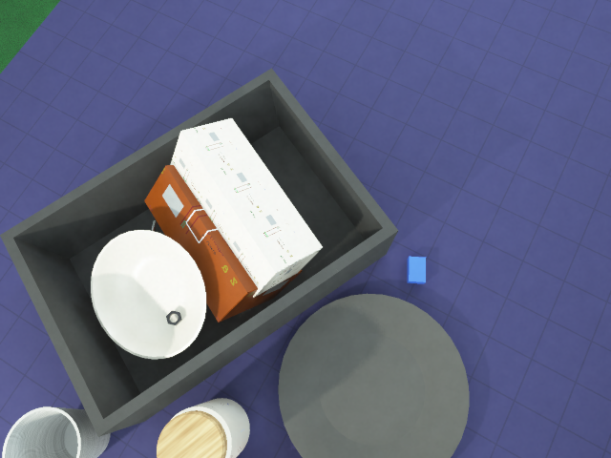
Input: Which of the box at [244, 202] and the plate at [373, 383] is at the front, depth-wise?
Output: the box
Input: Which of the spot at pixel [48, 89] and the spot at pixel [238, 335] is at the front, depth-wise?
Output: the spot at pixel [238, 335]
Input: Which of the spot at pixel [18, 48] and the block at [416, 270] is at the front, depth-wise?
Output: the block at [416, 270]
Input: Give the depth of the bowl at [148, 294] relative to the camera.
Output: 56.1 centimetres
